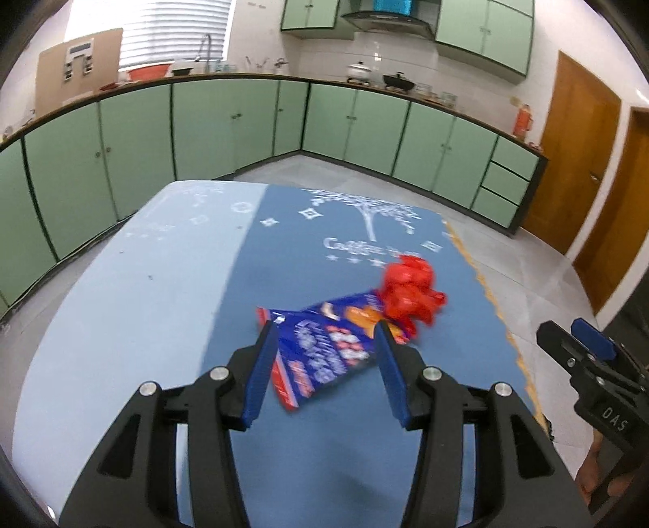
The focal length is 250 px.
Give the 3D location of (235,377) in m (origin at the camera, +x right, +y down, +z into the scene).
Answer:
(-0.030, 0.038, 0.075)

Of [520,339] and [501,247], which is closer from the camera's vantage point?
[520,339]

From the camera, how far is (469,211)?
1792mm

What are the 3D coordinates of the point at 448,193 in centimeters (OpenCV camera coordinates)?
(102.2, -58.7, 181.8)

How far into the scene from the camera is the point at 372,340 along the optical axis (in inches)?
7.40

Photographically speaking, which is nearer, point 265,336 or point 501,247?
point 265,336

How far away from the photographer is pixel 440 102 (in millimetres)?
1551

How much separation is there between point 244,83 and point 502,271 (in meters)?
2.085

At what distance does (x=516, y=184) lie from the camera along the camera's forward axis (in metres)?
1.447

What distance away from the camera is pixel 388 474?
12.3 cm

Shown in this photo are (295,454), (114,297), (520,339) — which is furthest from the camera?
(520,339)

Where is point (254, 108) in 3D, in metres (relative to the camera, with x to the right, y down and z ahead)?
(-0.512, -1.137, 1.511)

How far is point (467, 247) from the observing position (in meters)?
1.411

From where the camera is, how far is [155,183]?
1151 millimetres

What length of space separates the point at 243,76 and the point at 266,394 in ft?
5.920

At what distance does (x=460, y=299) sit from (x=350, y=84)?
2.179 meters

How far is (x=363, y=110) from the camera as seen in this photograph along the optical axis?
1811 millimetres

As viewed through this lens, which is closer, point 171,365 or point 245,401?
point 245,401

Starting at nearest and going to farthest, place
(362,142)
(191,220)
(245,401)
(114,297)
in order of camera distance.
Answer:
(245,401)
(114,297)
(191,220)
(362,142)

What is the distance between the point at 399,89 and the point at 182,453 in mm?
2499

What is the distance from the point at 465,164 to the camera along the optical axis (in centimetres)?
161.9

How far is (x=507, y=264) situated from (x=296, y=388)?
68.32 inches

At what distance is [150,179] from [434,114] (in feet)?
6.577
